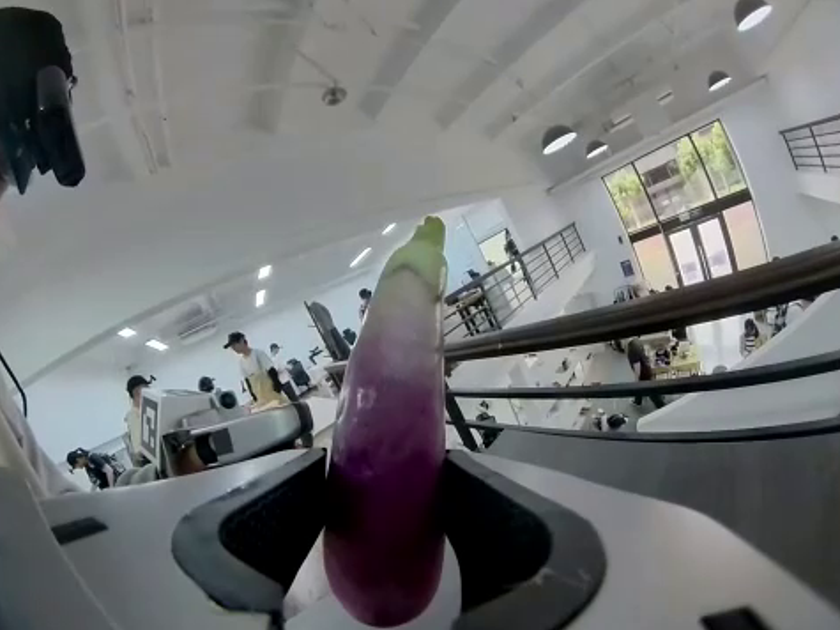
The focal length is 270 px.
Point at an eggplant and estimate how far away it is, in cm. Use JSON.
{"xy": [382, 538], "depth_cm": 8.1}
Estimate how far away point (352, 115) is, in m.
2.984
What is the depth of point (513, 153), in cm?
486.7
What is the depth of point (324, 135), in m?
2.879
